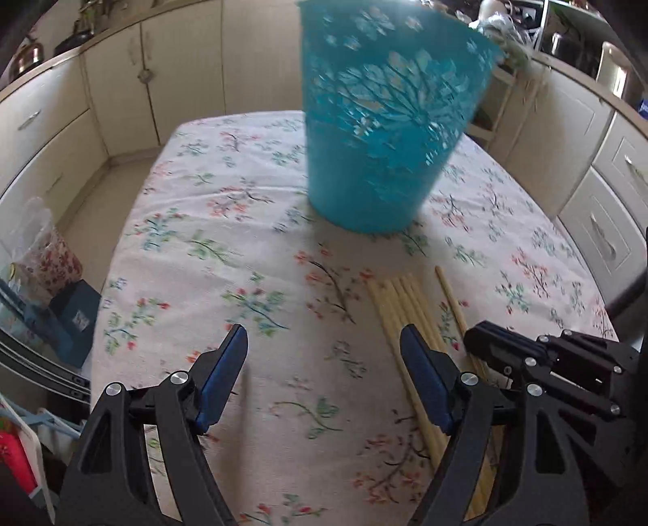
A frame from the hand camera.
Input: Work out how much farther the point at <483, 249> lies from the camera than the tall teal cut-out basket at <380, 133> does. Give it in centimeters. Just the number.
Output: 7.5
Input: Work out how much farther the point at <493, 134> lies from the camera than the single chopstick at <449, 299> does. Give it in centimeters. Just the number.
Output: 58.8
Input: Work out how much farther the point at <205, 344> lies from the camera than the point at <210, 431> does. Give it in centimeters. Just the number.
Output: 2.9
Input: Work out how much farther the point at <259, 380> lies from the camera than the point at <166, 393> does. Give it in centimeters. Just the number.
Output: 5.6
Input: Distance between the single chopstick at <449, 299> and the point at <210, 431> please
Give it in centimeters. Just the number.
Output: 17.0
